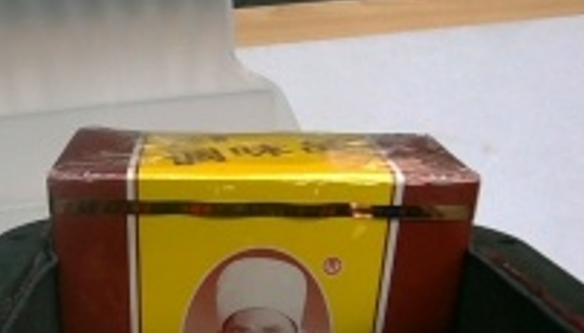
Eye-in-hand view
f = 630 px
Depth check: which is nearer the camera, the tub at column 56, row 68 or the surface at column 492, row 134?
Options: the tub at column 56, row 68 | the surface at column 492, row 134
the tub at column 56, row 68
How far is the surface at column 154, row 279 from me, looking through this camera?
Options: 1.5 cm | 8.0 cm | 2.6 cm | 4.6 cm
8.0 cm
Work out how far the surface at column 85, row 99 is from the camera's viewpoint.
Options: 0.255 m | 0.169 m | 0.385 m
0.255 m
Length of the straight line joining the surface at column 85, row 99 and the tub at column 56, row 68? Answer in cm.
1.8 cm
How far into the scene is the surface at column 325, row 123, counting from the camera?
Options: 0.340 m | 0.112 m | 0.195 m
0.340 m
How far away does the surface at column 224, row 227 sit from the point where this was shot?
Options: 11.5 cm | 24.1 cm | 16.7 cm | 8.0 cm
8.0 cm
